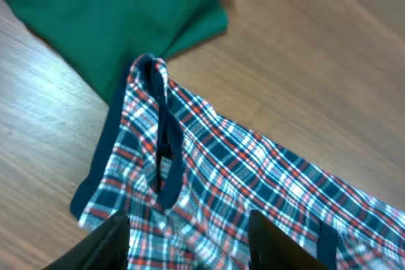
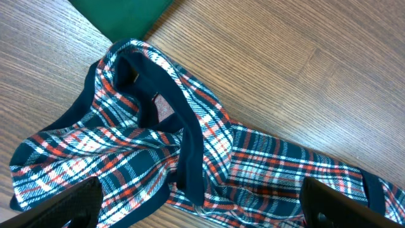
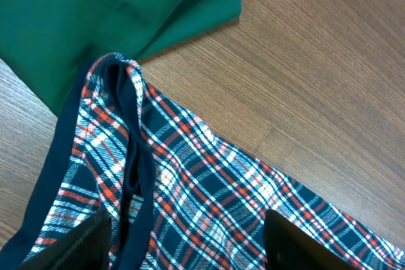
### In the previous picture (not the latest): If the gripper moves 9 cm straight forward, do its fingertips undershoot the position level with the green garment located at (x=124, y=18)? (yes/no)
yes

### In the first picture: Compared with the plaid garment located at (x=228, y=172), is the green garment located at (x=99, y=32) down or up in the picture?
up

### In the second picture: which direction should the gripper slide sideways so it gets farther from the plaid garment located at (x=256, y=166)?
left

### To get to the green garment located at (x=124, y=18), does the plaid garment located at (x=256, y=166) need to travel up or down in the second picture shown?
up

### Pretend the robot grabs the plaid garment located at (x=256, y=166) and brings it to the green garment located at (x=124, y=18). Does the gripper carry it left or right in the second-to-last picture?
left

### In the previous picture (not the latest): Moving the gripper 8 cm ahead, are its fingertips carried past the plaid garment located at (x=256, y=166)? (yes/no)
no

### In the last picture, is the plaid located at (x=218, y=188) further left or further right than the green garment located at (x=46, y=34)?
right

